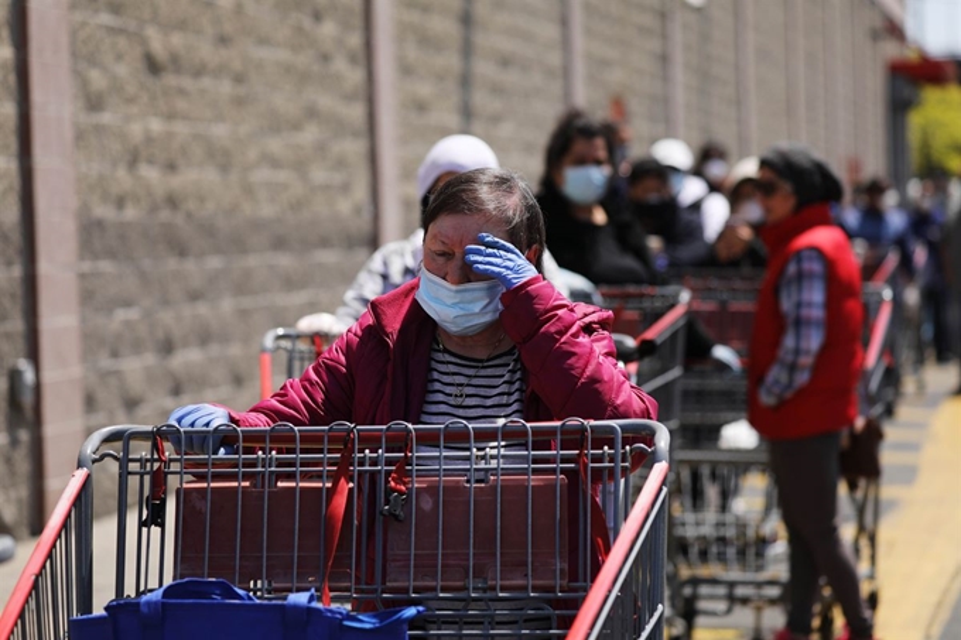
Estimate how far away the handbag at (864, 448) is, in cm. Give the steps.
Opposite edges: (869, 418), (865, 478)
Real size ≈ 22.0 cm
Size in pixels = √((869 - 865)² + (478 - 418)²) = 60 px
Focal length ≈ 3430 px
Depth = focal length · real size / size in pixels = 3430 · 22.0 / 60 = 1257.7 cm
